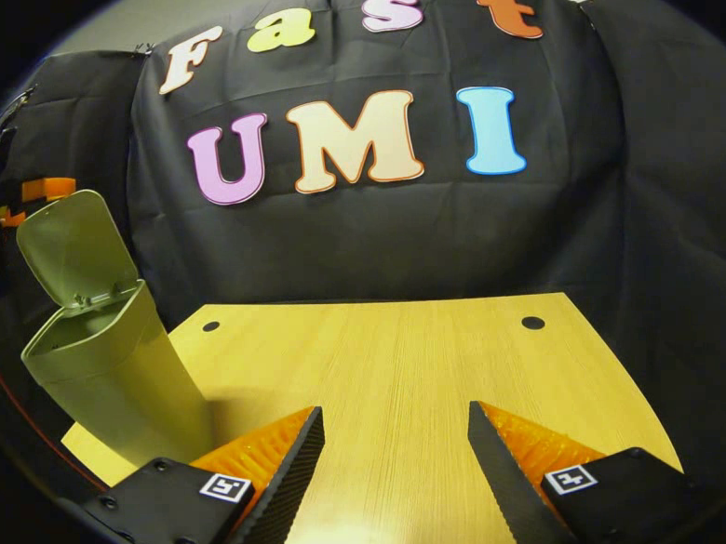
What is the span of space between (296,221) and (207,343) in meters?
0.437

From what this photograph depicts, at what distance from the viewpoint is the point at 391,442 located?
13.77 inches

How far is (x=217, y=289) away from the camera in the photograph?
943 millimetres

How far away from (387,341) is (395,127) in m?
0.603

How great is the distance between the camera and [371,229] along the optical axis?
80.6 cm

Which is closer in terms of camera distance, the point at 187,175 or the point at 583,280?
the point at 583,280

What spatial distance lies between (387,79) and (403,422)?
35.54 inches

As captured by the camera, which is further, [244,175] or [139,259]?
[139,259]

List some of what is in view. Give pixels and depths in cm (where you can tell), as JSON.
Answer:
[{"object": "wooden table", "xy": [393, 358], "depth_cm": 53.2}, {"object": "olive green bin", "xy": [114, 394]}]

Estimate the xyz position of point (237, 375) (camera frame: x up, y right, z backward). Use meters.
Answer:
(-0.217, -0.246, -0.523)

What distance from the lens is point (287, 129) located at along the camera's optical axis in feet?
2.510

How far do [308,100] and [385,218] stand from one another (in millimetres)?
456

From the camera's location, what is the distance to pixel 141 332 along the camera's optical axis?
0.288m

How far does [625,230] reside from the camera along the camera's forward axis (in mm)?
661

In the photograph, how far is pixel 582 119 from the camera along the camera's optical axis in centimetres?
60.3

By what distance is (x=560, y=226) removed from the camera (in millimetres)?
708

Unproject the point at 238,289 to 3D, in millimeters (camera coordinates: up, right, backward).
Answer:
(-55, -401, -930)

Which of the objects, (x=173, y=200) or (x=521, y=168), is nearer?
(x=521, y=168)
